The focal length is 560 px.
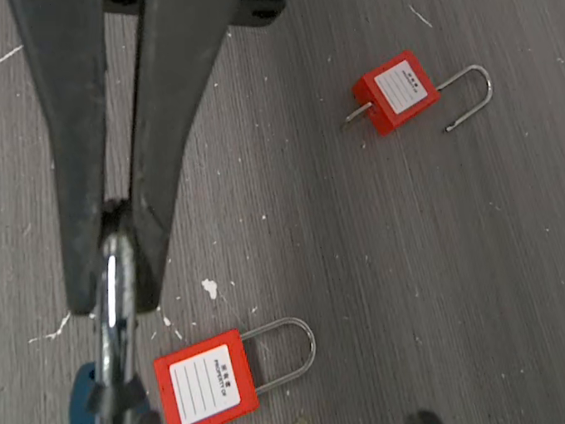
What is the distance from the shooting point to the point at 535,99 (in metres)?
0.42

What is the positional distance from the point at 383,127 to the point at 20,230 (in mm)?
224

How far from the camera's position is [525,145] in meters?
0.41

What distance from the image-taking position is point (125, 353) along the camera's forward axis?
11.0 cm

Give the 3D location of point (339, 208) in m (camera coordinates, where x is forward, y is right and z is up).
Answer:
(0.357, 0.036, 0.005)

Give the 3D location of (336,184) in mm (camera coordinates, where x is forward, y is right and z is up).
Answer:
(360, 34, 18)

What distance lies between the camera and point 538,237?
395 millimetres

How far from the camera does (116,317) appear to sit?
4.33 inches

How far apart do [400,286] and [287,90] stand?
0.448 feet

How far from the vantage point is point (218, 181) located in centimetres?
33.9

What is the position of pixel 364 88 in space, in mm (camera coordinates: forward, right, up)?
(362, 54, 78)

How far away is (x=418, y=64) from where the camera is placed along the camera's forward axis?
0.37 m

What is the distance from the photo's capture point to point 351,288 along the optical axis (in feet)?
1.15

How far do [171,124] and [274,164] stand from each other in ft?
0.80

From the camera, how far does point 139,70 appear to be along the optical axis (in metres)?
0.11
